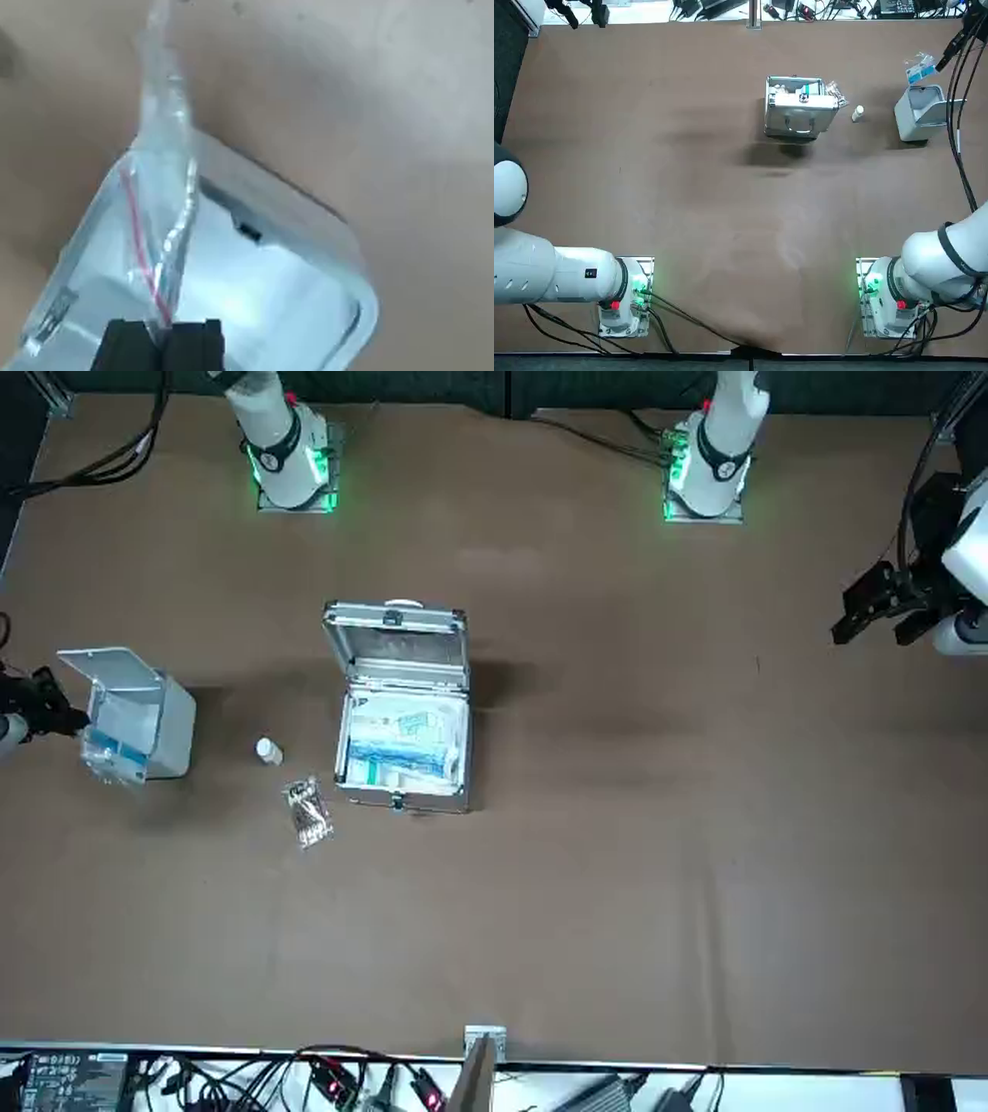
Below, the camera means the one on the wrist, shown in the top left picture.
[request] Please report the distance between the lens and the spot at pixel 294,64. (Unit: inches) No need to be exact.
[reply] 14 inches
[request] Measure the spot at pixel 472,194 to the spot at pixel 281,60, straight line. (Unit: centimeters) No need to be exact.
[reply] 15 centimeters
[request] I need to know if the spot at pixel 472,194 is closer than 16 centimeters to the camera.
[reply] no
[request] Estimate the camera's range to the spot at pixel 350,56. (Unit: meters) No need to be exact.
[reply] 0.36 meters
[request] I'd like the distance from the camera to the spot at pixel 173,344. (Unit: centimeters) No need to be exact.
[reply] 13 centimeters
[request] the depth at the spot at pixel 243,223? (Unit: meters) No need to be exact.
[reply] 0.27 meters
